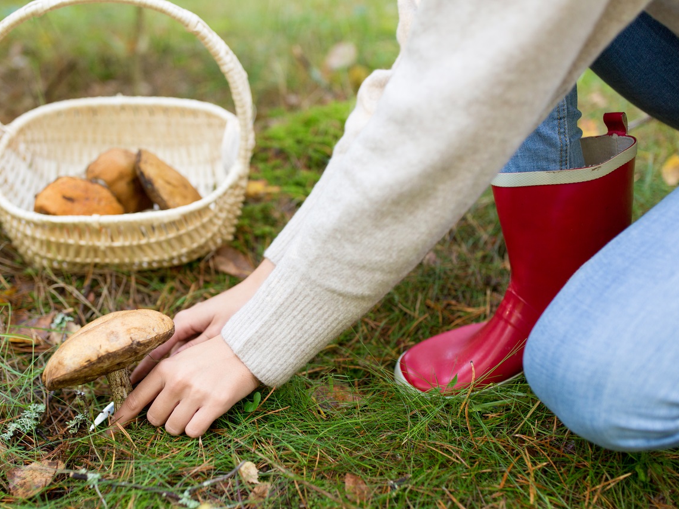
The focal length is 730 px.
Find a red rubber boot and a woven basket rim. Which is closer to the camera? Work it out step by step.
Red rubber boot: pixel (536, 260), depth: about 68.5 cm
Woven basket rim: pixel (107, 218), depth: about 79.6 cm
Compare the depths: 68.5 < 79.6
Closer to the camera: red rubber boot
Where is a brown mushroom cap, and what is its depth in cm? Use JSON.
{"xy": [105, 345], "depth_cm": 57.6}
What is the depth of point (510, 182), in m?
0.669
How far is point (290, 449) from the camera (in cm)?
63.2
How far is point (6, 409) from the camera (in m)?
0.679
